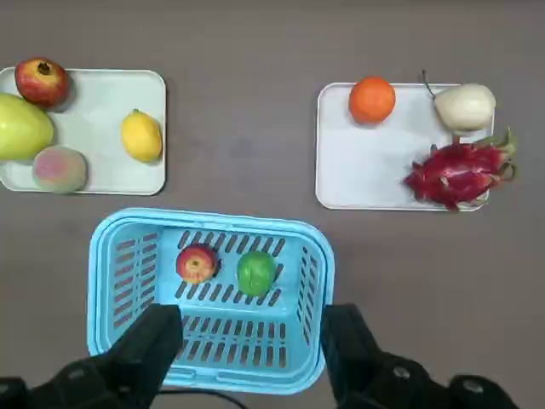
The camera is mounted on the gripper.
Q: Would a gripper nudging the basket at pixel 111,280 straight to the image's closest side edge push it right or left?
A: left
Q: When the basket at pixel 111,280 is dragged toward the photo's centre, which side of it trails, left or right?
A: left
